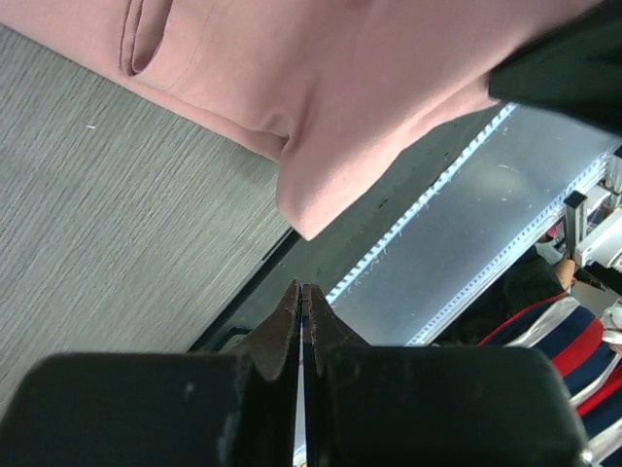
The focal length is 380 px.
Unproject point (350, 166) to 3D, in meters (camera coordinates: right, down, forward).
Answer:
(0.020, -0.035, 0.196)

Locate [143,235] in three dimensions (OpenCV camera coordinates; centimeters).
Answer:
(-11.4, 0.0, 25.7)

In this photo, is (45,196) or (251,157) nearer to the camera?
(45,196)

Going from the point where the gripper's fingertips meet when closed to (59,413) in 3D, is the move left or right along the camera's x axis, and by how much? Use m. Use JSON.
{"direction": "left", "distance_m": 0.017}

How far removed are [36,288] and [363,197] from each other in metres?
0.263

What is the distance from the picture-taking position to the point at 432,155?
0.373 m

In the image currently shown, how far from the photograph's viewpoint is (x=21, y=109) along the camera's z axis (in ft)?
0.577

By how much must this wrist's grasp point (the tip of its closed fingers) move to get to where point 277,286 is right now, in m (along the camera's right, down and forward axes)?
(-0.031, 0.032, 0.230)

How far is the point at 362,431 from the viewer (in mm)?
31

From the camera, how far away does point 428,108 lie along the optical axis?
152 mm

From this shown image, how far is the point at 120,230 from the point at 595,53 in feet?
0.830

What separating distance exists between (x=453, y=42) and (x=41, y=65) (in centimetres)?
17.6

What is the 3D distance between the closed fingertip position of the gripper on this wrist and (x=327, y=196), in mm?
75

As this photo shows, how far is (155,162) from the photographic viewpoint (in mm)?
229

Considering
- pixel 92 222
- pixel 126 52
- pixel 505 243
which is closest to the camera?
pixel 126 52

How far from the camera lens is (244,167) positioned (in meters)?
0.266

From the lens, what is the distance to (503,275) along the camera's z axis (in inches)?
41.38

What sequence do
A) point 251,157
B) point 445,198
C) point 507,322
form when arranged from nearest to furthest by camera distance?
point 251,157 < point 445,198 < point 507,322

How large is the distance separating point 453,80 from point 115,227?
21.1 cm

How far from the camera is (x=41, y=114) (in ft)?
0.595

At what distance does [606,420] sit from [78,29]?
1229 millimetres

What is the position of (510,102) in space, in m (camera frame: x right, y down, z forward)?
(0.079, -0.053, 0.150)

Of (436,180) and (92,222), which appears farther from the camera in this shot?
(436,180)

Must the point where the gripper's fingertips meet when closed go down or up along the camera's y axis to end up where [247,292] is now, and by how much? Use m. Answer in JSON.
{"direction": "down", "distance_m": 0.035}

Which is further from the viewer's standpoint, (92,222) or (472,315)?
(472,315)

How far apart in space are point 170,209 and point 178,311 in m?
0.110

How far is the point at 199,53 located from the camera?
0.192 metres
